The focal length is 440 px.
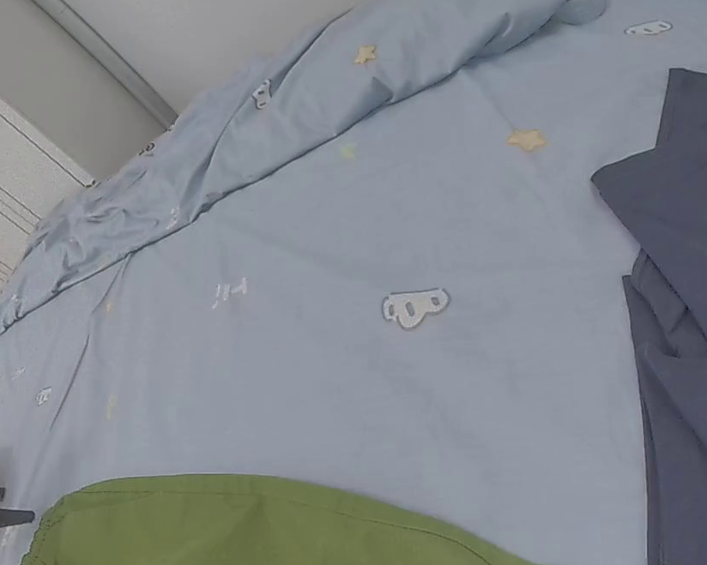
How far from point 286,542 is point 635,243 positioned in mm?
298

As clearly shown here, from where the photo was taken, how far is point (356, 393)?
310 mm

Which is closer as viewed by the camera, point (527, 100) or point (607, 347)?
point (607, 347)

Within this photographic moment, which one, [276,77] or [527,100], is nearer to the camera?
[527,100]

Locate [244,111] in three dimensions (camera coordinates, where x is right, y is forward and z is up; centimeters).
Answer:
(-15.7, 67.8, 26.9)

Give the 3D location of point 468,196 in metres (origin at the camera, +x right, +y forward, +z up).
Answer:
(0.098, 0.394, 0.074)

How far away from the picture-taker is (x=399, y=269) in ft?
1.228

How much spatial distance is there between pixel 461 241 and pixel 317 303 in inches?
5.14

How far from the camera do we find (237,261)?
20.15 inches

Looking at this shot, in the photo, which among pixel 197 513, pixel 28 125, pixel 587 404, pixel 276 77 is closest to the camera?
pixel 587 404

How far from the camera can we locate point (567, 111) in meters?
0.408

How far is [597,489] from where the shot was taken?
0.670 feet

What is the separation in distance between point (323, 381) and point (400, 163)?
0.259m

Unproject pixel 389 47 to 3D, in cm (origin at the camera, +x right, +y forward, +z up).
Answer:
(5.5, 56.5, 29.9)

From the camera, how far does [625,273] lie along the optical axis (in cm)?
28.0

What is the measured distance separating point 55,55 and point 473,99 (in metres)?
1.494

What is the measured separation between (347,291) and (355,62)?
1.172 feet

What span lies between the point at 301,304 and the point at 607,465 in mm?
274

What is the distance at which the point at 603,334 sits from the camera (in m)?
0.260

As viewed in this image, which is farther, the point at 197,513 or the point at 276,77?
the point at 276,77

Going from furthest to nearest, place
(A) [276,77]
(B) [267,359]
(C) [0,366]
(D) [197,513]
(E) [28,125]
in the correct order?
(E) [28,125] → (C) [0,366] → (A) [276,77] → (B) [267,359] → (D) [197,513]

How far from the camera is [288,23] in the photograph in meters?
1.443

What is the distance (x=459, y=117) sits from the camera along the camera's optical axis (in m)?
0.485
